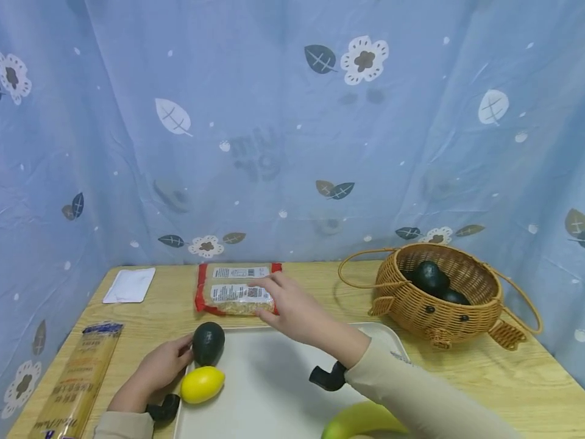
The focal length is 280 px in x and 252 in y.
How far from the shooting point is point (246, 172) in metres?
0.615

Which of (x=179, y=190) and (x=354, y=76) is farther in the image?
(x=179, y=190)

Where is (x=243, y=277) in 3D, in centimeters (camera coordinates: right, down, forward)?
(-11.8, 15.7, 67.9)

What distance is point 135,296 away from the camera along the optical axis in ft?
2.141

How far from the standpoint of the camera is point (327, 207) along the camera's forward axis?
0.694 m

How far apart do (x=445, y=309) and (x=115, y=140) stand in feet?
2.359

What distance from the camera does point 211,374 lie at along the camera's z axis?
0.482 metres

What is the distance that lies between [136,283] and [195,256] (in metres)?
0.163

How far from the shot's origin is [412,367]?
360 mm

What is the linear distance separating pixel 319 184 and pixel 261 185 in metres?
0.131

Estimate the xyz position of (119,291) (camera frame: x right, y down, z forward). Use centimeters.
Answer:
(-42.6, 19.7, 66.3)

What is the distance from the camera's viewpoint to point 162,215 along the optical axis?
0.659m

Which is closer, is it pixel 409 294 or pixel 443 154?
pixel 409 294

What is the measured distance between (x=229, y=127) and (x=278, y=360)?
1.669 feet

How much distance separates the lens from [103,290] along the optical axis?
0.670 meters

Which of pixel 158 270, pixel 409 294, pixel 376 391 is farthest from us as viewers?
pixel 158 270

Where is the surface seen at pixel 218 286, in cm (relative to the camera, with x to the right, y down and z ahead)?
(-17.5, 17.6, 65.7)

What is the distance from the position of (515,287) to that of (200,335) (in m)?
0.678

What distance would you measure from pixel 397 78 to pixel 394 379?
0.530 m

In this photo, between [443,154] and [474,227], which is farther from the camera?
[474,227]

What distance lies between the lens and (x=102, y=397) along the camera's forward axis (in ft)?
1.548

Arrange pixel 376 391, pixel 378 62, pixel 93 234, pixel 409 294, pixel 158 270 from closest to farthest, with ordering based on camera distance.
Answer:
1. pixel 376 391
2. pixel 378 62
3. pixel 409 294
4. pixel 93 234
5. pixel 158 270

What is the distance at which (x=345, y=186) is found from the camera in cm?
66.1
